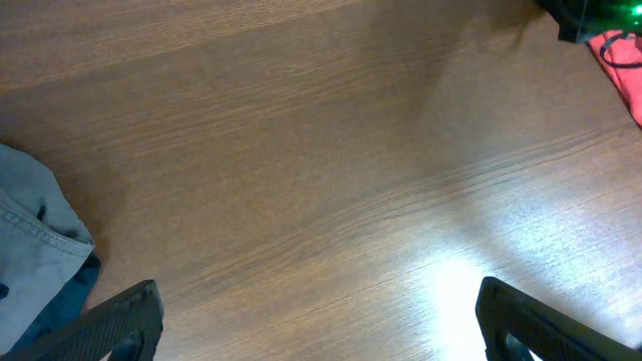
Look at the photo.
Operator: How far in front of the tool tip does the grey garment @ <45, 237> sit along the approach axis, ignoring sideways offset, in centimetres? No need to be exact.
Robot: Looks like 16 cm.
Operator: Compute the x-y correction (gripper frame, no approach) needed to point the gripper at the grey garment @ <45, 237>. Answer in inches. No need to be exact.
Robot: The gripper should go 10 in left and 4 in down.
